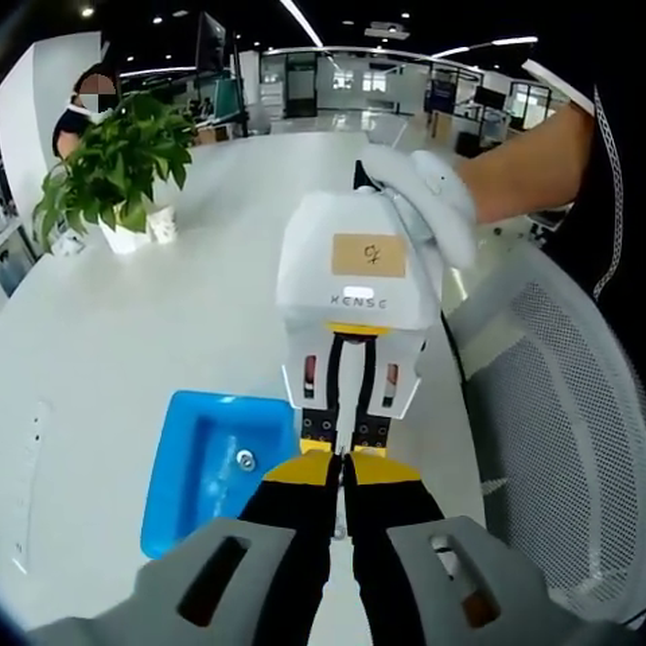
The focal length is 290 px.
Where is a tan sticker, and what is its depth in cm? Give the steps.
Location: (362, 255)
Endpoints: (333, 255), (405, 255)
Size in the image = 405 - 333 = 72 px
Real size ~ 2.5 cm
Depth = focal length * real size / size in the image = 290 * 2.5 / 72 = 10.1 cm
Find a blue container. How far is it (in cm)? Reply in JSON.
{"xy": [201, 483], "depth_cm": 22.3}
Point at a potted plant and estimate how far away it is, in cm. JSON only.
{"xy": [123, 167], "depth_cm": 29.8}
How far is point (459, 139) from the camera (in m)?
3.825
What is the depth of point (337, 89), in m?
3.971
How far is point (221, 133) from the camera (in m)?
2.306
